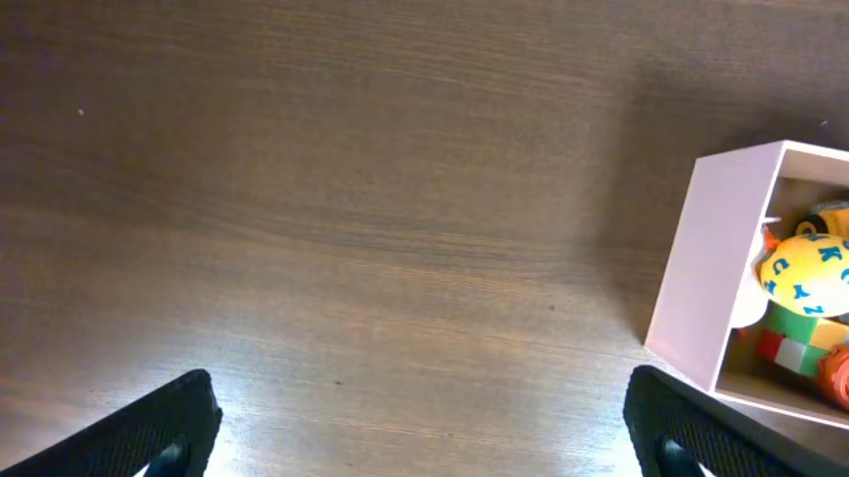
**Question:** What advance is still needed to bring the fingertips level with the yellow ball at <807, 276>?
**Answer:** Along where the gripper points, the separation between its tips and the yellow ball at <807, 276> is 20.2 cm.

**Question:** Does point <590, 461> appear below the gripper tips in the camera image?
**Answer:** Yep.

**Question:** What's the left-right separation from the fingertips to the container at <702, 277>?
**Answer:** The lateral move that lines the hand up with the container at <702, 277> is 22.1 cm to the right.

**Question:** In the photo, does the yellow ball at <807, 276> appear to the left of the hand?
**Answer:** Nope.

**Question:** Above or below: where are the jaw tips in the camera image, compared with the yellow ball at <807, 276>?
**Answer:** In the camera image, the jaw tips are below the yellow ball at <807, 276>.

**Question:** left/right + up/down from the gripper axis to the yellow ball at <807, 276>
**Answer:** The alignment correction needed for the yellow ball at <807, 276> in the gripper frame is 28.3 cm to the right and 9.1 cm down.

